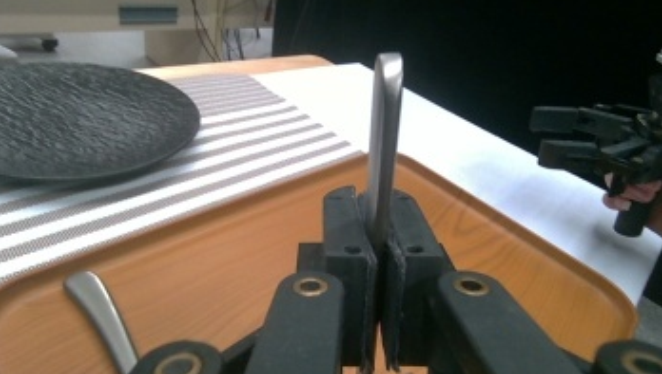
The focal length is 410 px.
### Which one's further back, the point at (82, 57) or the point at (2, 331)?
That would be the point at (82, 57).

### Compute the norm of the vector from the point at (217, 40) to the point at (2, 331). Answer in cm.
It's about 165.8 cm.

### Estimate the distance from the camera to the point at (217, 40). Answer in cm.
Looks like 168.9 cm.

